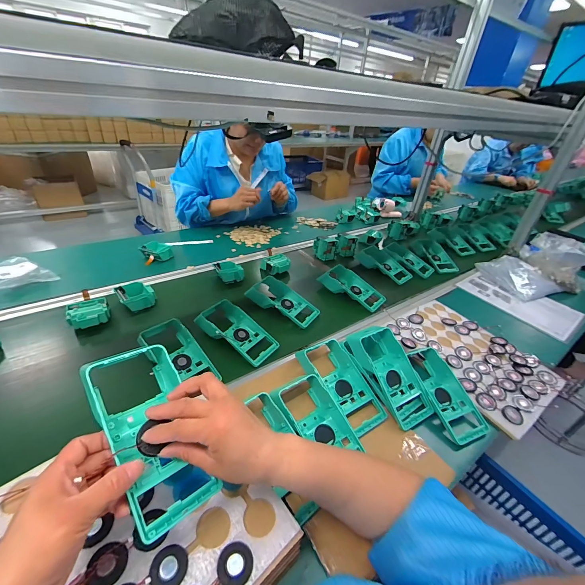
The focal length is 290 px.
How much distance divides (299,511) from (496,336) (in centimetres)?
64.2

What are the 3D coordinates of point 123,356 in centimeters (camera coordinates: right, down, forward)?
(-18.2, 6.9, 31.6)

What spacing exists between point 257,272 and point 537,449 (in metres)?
1.637

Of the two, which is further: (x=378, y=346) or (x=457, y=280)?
(x=457, y=280)

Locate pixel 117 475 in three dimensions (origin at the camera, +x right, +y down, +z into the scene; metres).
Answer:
(-0.149, 0.156, 0.250)

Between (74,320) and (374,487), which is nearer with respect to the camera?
(374,487)

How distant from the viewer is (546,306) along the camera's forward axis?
3.176ft

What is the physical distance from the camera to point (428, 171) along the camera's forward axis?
4.571 feet

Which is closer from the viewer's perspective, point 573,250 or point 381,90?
point 573,250

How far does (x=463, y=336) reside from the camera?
0.736m

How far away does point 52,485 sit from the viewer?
229 millimetres

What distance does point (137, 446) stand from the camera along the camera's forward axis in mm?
290

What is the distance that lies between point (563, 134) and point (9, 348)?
1.704 metres

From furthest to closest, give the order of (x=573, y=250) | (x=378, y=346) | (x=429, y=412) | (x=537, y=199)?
1. (x=537, y=199)
2. (x=573, y=250)
3. (x=378, y=346)
4. (x=429, y=412)

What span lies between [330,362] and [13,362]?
2.421 ft

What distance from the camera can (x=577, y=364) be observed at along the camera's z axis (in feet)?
4.603

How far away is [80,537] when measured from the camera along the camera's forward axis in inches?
8.52

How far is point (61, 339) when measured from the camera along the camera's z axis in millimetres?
761

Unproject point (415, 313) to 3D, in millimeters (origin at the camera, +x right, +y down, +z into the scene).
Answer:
(334, 57, 794)

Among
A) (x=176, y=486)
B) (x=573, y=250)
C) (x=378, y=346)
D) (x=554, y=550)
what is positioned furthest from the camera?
(x=573, y=250)

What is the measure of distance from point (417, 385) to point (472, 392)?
0.131 m

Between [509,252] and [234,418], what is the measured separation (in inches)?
52.85

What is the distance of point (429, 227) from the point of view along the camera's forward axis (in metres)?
1.429
